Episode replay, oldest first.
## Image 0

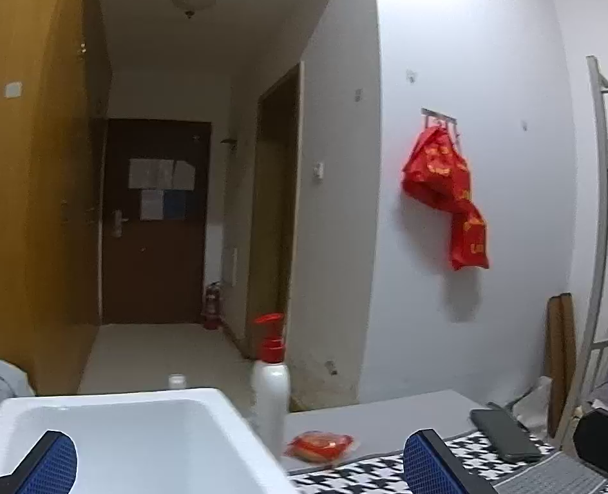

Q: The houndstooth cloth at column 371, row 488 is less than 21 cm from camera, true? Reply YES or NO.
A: NO.
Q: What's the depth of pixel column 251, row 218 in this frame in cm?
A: 302 cm.
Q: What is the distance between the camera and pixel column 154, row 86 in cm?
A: 360 cm.
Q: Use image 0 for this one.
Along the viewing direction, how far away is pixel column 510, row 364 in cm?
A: 196 cm.
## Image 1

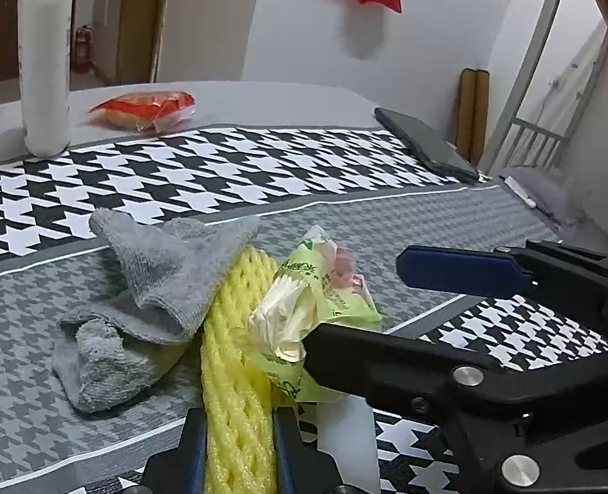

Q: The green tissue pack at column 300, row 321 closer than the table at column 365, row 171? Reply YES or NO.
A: YES.
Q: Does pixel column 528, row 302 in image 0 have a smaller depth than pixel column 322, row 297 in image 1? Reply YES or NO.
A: NO.
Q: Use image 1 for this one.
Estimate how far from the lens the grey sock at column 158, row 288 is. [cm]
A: 13 cm.
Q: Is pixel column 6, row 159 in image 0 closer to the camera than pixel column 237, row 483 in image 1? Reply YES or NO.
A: NO.
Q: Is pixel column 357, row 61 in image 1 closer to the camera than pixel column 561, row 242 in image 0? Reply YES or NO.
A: YES.
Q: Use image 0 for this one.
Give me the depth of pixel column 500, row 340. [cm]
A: 190 cm.
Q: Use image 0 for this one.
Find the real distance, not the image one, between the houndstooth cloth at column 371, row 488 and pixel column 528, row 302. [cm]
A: 197 cm.
